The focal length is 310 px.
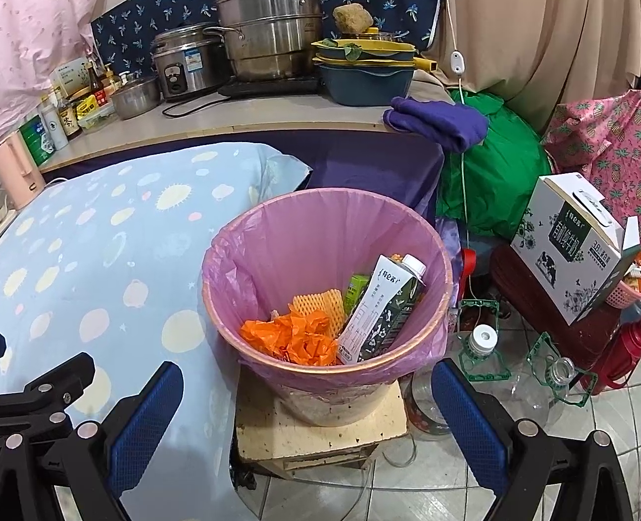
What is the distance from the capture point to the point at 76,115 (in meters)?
0.83

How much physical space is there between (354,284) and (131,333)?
0.28 m

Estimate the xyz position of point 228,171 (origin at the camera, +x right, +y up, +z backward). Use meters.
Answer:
(-0.153, 0.151, -0.486)

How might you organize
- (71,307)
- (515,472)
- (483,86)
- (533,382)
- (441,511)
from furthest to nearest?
(483,86) > (441,511) > (533,382) > (71,307) > (515,472)

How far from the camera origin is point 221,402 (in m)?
0.26

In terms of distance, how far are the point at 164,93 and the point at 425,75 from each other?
841mm

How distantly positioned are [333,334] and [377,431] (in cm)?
17.4

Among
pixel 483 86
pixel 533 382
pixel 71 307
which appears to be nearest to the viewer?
pixel 71 307

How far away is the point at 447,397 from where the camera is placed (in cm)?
9.3

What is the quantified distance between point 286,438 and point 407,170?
23.98 inches

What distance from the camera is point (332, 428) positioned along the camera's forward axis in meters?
0.41

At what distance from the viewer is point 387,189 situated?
72.6 cm

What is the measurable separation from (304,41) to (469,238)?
671mm

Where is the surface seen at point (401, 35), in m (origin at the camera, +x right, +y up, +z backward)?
(0.254, 0.693, -0.735)

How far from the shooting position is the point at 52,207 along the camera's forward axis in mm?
487

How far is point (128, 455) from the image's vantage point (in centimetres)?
5.9

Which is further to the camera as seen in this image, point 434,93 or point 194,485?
point 434,93

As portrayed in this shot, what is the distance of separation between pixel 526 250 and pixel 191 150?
0.80 meters

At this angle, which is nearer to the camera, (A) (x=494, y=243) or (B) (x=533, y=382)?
(B) (x=533, y=382)

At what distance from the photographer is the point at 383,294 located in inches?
11.83

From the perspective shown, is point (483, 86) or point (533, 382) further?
point (483, 86)

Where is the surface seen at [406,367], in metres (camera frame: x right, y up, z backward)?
(0.068, -0.083, -0.225)

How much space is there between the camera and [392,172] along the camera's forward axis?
0.69 metres
